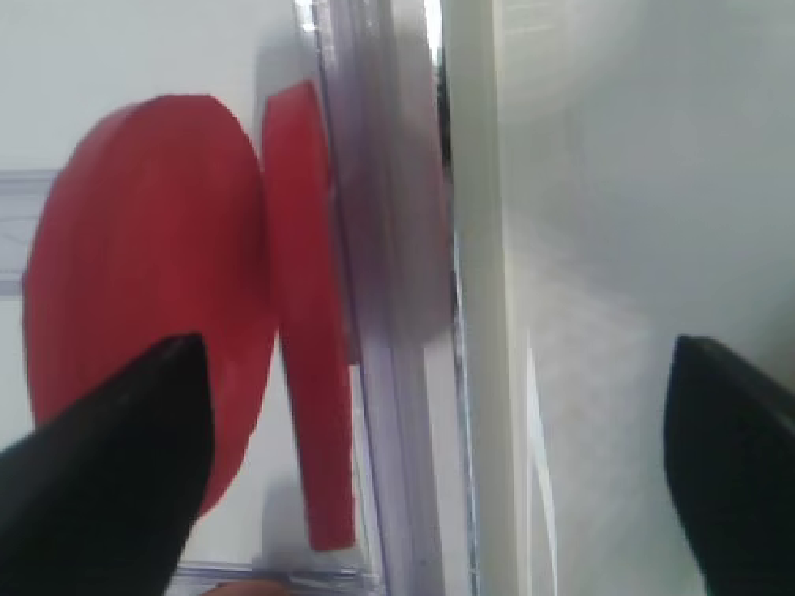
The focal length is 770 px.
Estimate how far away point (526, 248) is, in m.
0.187
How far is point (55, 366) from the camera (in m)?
0.113
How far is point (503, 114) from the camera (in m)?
0.176
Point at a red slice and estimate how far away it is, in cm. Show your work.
Location: (294, 147)
Endpoints: (288, 90), (331, 550)
Size in pixels = √((331 − 288)² + (550 − 90)²) = 462 px
True size ≈ 7.7 cm
Depth = focal length × true size / size in pixels = 770 × 7.7 / 462 = 12.8 cm
